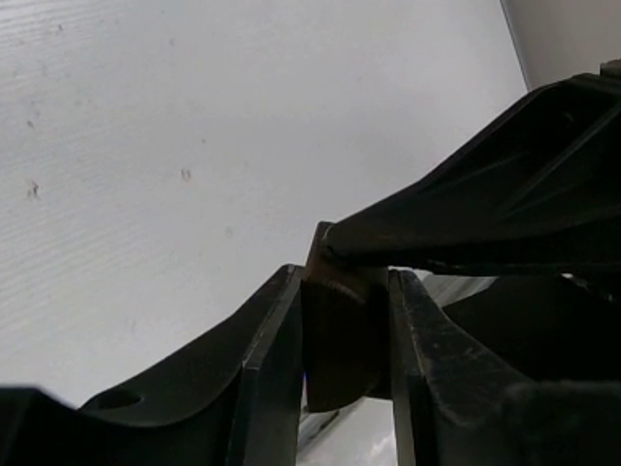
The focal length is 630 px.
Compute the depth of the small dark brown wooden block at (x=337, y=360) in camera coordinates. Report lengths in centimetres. about 13.8 cm
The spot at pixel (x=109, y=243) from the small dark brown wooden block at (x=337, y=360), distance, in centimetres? about 24.4 cm
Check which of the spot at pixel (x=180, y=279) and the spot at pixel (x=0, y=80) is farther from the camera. the spot at pixel (x=180, y=279)
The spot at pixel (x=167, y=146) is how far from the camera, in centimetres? about 38.3 cm
